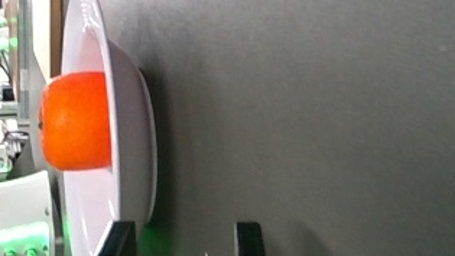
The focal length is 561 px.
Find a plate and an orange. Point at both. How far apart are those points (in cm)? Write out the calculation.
Plate: pixel (133, 134), depth ≈ 29.4 cm
Orange: pixel (75, 121), depth ≈ 34.3 cm
Offset in the image plane ≈ 4.2 cm
Depth offset = 34.3 - 29.4 = 4.9 cm
Total distance = sqrt(offset in the image plane^2 + depth offset^2) = sqrt(4.2^2 + 4.9^2) = 6.5 cm
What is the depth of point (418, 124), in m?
0.13
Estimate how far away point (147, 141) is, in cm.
31.7
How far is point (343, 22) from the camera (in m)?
0.15
